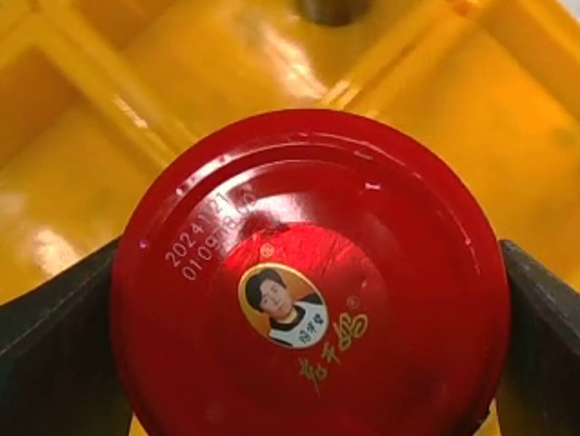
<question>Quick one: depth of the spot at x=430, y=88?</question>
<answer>Estimated at 13.9 inches.</answer>
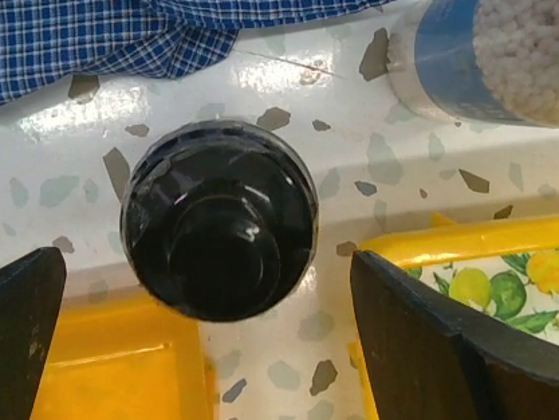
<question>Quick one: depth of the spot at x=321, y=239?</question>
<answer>Estimated at 10.4 inches.</answer>
